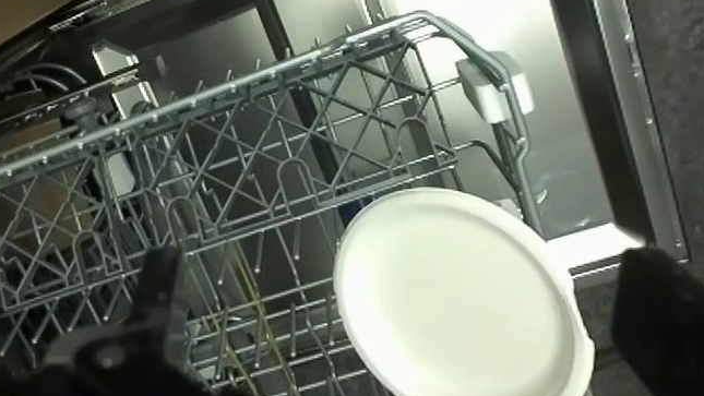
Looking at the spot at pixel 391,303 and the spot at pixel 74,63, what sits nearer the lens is the spot at pixel 391,303.
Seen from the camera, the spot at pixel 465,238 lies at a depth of 528mm.
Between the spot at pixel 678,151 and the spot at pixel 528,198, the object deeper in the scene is the spot at pixel 678,151.
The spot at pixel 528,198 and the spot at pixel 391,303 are 133mm apart.
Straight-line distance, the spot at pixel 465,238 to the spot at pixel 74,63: 651mm.
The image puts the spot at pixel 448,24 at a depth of 494mm.
